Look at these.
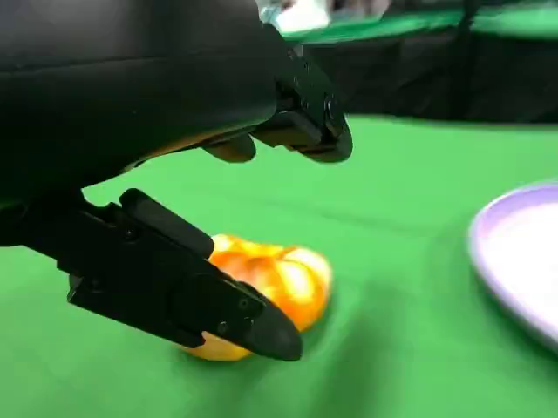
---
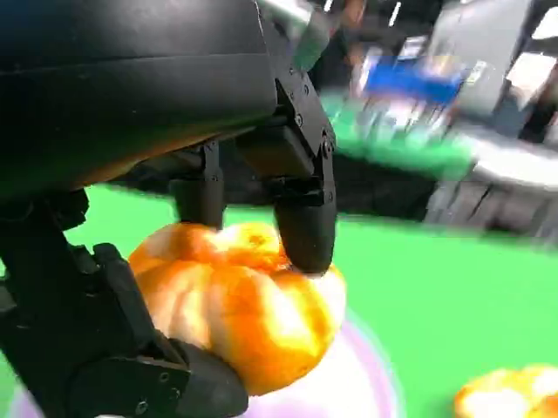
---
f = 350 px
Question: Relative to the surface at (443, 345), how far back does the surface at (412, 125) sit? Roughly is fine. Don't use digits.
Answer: six hundred ten millimetres

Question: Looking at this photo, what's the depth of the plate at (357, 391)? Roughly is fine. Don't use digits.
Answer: two hundred twenty-one millimetres

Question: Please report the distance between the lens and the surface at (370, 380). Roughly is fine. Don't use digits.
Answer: two hundred twenty-five millimetres

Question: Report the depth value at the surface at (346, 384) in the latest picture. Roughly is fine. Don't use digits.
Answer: two hundred twenty-five millimetres

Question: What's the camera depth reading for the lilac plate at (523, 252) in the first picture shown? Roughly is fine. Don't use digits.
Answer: two hundred twenty-eight millimetres

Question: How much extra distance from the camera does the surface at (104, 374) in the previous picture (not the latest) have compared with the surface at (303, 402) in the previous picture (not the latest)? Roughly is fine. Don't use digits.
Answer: thirty-one millimetres

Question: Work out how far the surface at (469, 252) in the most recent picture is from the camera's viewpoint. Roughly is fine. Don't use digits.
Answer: four hundred eighty-seven millimetres

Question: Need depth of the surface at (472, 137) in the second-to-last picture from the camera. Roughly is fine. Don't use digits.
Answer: four hundred twenty-five millimetres

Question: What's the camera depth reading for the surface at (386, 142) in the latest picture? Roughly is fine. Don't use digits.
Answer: eight hundred thirty-nine millimetres

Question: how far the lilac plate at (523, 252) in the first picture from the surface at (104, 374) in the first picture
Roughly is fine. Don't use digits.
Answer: two hundred seventy-six millimetres

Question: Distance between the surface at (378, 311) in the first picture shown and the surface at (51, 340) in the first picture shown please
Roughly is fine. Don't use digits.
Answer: two hundred eighteen millimetres

